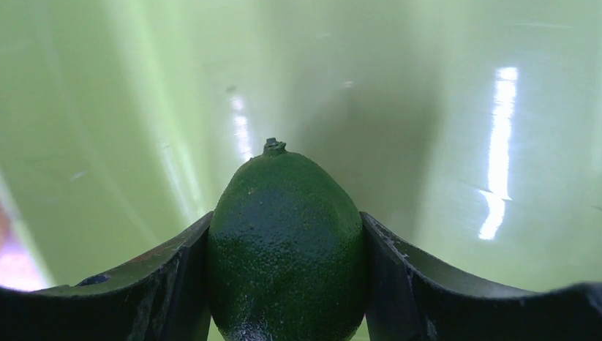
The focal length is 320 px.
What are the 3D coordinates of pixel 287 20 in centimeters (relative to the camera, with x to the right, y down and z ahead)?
(-0.6, -7.2, 15.2)

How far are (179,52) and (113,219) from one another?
0.329 ft

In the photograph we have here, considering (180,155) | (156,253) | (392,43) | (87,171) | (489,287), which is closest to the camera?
(489,287)

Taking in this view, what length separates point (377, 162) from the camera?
0.522 ft

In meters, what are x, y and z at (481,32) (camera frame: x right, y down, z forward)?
(0.073, -0.056, 0.128)

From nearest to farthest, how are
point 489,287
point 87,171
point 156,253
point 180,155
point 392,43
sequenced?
point 489,287, point 156,253, point 392,43, point 87,171, point 180,155

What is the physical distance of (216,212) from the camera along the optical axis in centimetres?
11.5

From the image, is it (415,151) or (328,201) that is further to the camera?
(415,151)

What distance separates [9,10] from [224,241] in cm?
14.6

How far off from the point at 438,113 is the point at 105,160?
173mm

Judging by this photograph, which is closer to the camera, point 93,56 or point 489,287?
point 489,287

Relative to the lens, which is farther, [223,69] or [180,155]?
[180,155]

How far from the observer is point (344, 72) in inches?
5.95

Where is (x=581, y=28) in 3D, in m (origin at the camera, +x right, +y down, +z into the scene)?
(0.104, -0.053, 0.118)

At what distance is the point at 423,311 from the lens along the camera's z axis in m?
0.07

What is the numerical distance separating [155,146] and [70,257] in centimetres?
7.5

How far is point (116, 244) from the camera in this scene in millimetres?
173

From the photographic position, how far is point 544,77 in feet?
0.41

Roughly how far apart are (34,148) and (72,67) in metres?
0.05

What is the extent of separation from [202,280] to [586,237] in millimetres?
162

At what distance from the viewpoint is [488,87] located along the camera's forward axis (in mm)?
133

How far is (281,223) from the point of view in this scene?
100 millimetres

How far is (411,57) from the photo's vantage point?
0.458 ft
